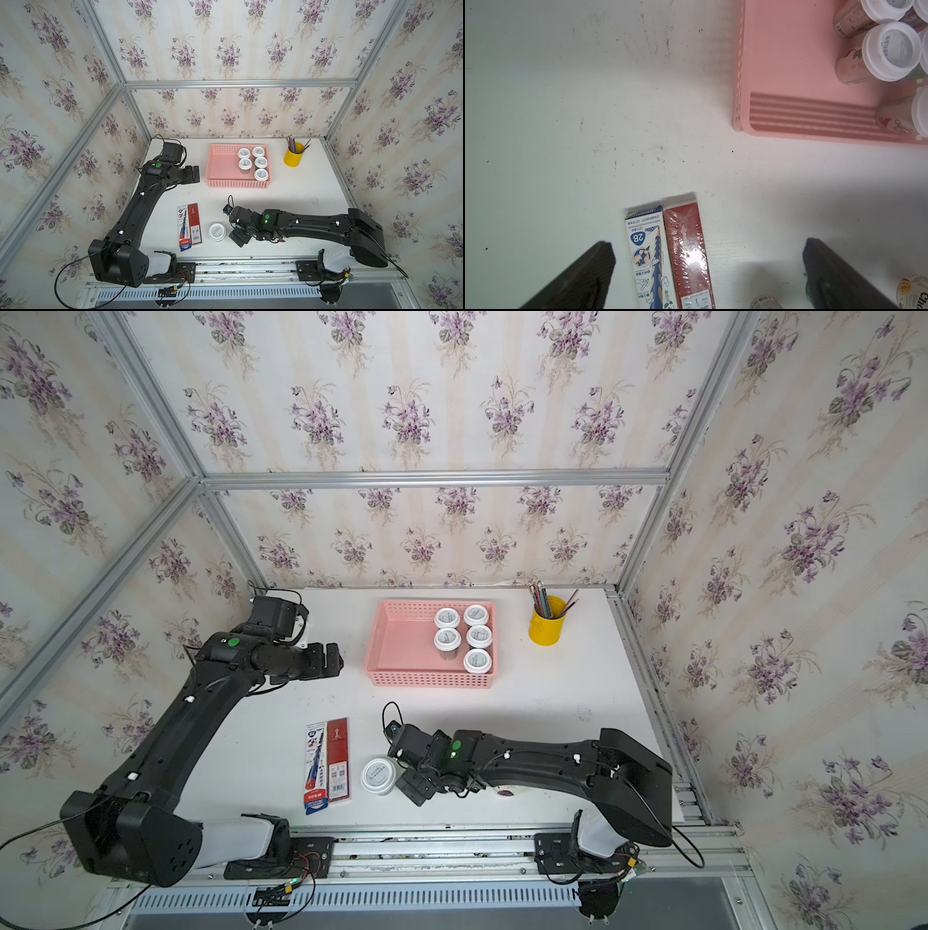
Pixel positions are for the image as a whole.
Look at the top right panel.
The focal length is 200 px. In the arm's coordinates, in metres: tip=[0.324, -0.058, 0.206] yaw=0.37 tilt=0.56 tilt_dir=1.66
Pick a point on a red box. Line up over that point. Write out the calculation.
Red box: pixel (691, 257)
Spot straight below the gripper: (686, 181)
Offset right in the image ~ 0.005 m
Offset up in the image ~ -0.091 m
Image right, in the arm's axes = (cos(yaw), sin(yaw)) = (cos(0.37), sin(0.37)) = (0.932, 0.362)
Image up, in the arm's axes = (-sin(yaw), cos(yaw)) = (-0.362, 0.932)
Move = offset right * image right + offset up * image up = 0.005 * (0.932, 0.362) + (-0.091) * (-0.362, 0.932) = (0.038, -0.083) m
Goal = tip + move = (0.324, -0.058) + (0.038, -0.083) = (0.362, -0.141) m
Length of the move = sqrt(0.038**2 + (-0.083)**2) = 0.091 m
Lined up before moving (within 0.02 m)? 0.091 >= 0.02, so no
